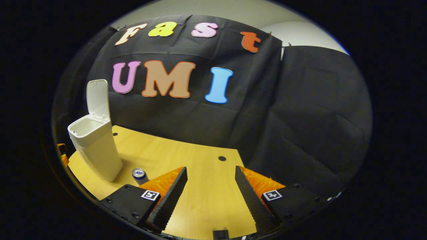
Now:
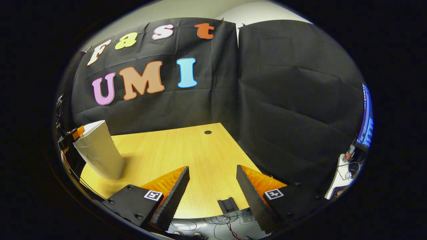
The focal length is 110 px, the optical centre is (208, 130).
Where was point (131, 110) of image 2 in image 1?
[146, 108]
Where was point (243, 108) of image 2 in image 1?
[264, 138]
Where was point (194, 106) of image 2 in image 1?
[216, 125]
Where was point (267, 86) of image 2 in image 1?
[297, 124]
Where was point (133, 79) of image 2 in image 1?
[157, 76]
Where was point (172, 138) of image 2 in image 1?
[181, 156]
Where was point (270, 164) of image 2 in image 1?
hidden
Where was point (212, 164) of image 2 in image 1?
[217, 200]
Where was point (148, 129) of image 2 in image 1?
[157, 134]
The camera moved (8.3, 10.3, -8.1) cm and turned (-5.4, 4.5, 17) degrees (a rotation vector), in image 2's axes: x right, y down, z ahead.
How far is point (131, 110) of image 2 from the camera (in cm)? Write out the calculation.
In image 1: (146, 108)
Lens distortion: too large to triangulate
Depth ≈ 75.4 cm
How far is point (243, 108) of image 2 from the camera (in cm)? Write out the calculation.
In image 1: (264, 138)
Lens distortion: too large to triangulate
Depth ≈ 100.8 cm
